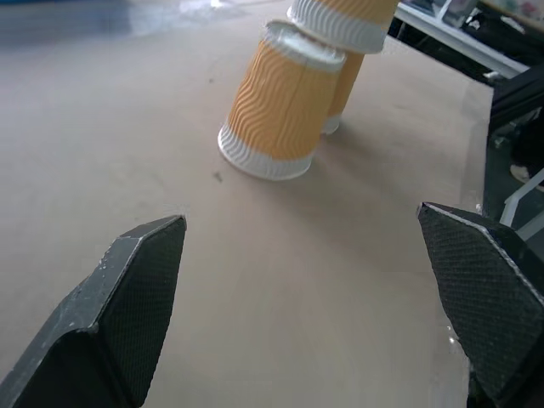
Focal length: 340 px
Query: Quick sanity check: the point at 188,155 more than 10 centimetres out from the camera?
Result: yes
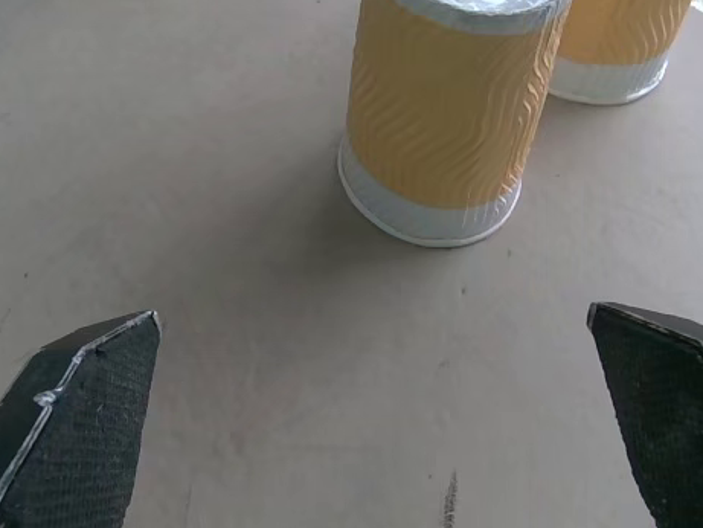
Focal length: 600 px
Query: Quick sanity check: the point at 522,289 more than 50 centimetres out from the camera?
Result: no
